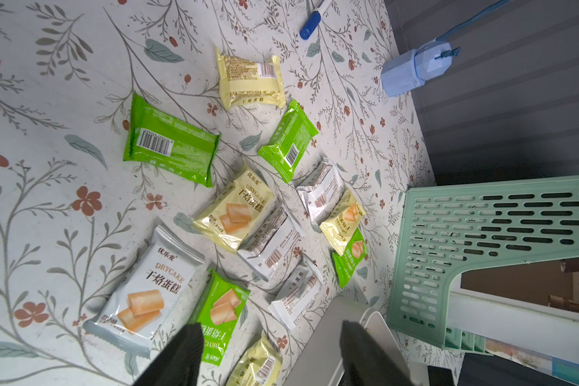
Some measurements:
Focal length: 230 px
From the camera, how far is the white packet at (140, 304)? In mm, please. about 184 millimeters
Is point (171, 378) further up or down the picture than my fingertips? down
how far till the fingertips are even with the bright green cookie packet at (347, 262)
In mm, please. about 202 millimeters
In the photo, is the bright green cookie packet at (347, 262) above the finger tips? yes
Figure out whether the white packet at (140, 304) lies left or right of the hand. left
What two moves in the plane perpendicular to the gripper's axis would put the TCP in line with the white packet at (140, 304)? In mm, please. left 103 millimeters, then down 62 millimeters
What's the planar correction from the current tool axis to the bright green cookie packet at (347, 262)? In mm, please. right 116 millimeters, then down 134 millimeters
